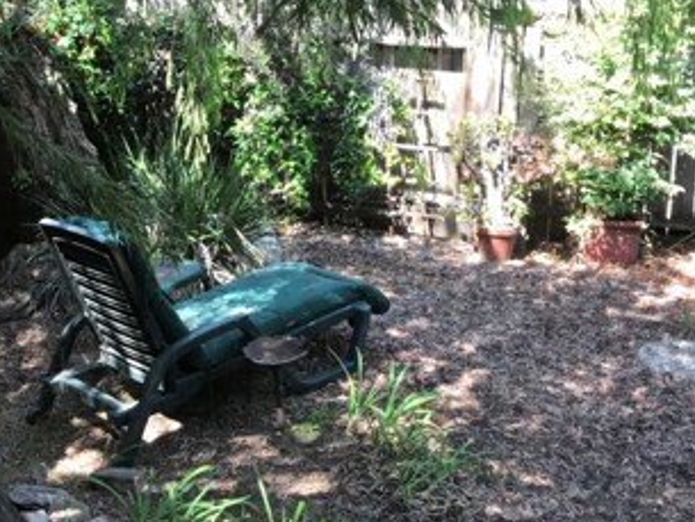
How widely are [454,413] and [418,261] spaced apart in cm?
229

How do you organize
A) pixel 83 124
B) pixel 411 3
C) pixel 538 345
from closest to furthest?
pixel 411 3
pixel 538 345
pixel 83 124

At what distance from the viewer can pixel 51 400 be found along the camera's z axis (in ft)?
12.7

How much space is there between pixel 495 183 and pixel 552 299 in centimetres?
104

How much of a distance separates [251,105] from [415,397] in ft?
10.5

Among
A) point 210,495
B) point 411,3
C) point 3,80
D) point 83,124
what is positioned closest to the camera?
point 411,3

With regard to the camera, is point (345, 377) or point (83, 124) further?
point (83, 124)

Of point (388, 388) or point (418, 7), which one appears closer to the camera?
point (418, 7)

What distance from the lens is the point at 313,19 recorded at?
2131 millimetres

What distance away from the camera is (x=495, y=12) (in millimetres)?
1920

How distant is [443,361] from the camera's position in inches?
180

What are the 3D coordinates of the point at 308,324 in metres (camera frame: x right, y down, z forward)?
(-0.17, 0.26, 4.04)

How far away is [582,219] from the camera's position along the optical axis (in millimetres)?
6316

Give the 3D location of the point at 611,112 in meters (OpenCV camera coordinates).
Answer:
(1.58, -0.91, 5.99)

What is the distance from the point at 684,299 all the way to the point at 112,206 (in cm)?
365

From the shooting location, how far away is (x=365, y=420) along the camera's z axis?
3788 mm

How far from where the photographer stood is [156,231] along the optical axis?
4.89 m

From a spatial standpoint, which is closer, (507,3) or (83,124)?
(507,3)

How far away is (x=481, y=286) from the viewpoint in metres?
5.77

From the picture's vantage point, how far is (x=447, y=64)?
665 centimetres

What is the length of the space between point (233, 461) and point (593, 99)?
361 cm

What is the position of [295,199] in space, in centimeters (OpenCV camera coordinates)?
(-37, -43, 664)

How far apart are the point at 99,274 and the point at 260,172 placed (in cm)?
291
